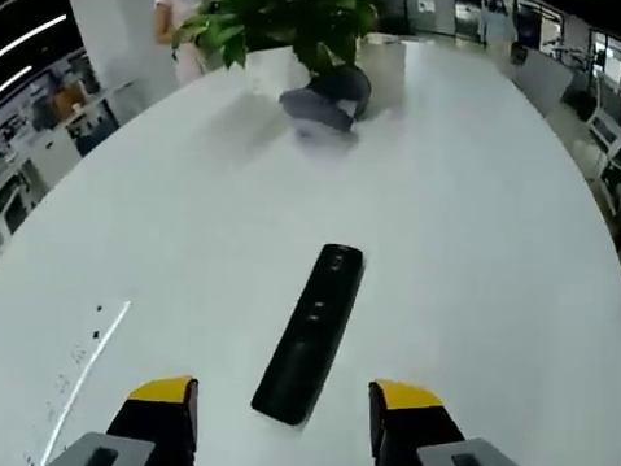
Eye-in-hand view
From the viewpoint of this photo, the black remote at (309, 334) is 0.198 meters away.
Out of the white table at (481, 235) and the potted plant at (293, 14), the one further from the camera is the potted plant.
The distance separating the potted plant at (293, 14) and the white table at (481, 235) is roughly 0.405 meters.
